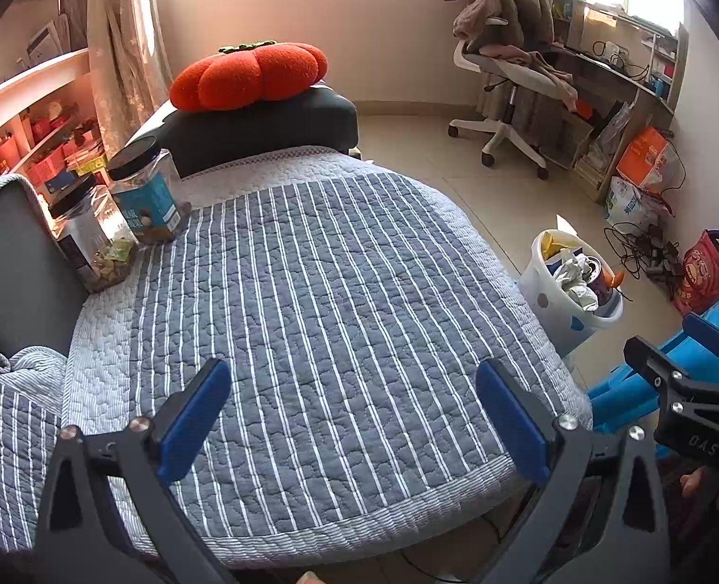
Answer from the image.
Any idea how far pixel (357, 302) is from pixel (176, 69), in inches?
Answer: The estimated distance from pixel (176, 69) to pixel (357, 302) is 62.2 inches.
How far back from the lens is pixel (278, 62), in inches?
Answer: From the lens, pixel (278, 62) is about 16.2 inches away.
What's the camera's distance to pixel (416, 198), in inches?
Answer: From the lens, pixel (416, 198) is about 18.9 inches away.
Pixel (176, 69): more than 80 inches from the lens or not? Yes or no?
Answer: No
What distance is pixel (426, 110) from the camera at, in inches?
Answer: The distance from the camera to pixel (426, 110) comes out to 60.4 inches.
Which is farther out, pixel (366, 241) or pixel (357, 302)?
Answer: Of pixel (366, 241) and pixel (357, 302), the one sitting further away is pixel (366, 241).
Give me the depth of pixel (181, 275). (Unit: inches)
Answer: Pixel (181, 275) lies at roughly 14.3 inches from the camera.
